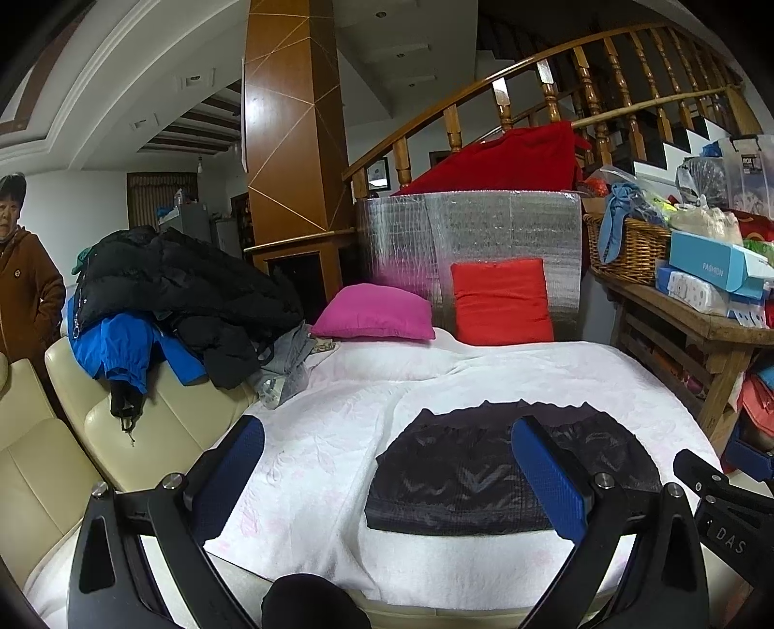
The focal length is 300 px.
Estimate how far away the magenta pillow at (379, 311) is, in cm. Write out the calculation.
Actual span ≈ 37.2 cm
Opposite edges: (324, 310), (431, 312)
Apparent span = √((431 - 324)² + (312 - 310)²) = 107 px
Distance = focal length · actual span / apparent span = 300 · 37.2 / 107 = 104.3 cm
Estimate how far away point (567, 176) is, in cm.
96.4
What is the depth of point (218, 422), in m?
0.702
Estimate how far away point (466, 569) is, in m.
0.329
